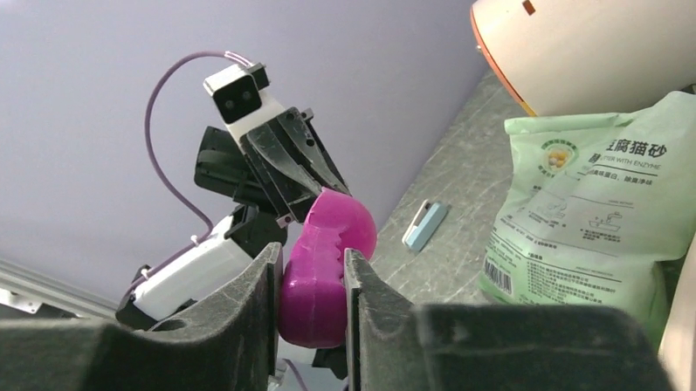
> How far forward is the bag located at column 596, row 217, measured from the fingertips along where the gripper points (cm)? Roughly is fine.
approx. 14 cm
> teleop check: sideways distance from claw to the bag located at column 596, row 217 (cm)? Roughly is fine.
right by 25 cm
